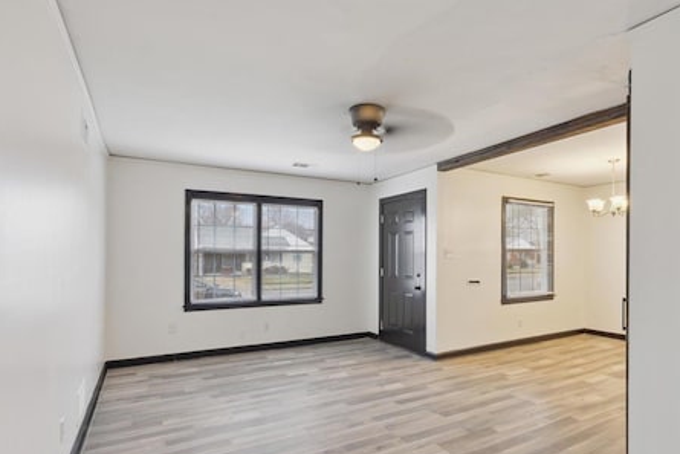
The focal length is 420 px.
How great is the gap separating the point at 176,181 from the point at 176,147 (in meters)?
0.80

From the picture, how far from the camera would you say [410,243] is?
5.48 m

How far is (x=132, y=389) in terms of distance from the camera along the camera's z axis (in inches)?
156

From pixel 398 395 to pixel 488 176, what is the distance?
3243mm

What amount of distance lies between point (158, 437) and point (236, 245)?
9.56ft

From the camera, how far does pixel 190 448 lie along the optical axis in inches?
107

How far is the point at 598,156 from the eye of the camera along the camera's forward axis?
15.2 ft

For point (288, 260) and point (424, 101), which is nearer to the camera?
point (424, 101)

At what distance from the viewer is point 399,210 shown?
18.8ft

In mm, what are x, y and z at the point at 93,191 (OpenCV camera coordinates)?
(-2052, -277, 3658)

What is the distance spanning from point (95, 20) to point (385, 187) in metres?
4.38

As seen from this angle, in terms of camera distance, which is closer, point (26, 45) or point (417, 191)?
point (26, 45)

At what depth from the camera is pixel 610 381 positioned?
3.97 meters

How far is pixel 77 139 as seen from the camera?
2753mm

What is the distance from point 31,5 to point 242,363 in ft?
13.1

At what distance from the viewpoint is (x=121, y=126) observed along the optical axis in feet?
12.5

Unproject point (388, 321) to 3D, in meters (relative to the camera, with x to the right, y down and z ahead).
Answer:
(0.71, 1.36, 5.79)

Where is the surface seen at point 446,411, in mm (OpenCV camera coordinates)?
(884, 1522, 3242)

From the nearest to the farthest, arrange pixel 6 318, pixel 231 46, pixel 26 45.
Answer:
1. pixel 6 318
2. pixel 26 45
3. pixel 231 46

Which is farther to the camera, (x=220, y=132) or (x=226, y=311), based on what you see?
(x=226, y=311)

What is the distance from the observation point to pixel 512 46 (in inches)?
90.4

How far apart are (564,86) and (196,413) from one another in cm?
366

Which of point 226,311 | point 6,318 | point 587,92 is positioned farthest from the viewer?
point 226,311
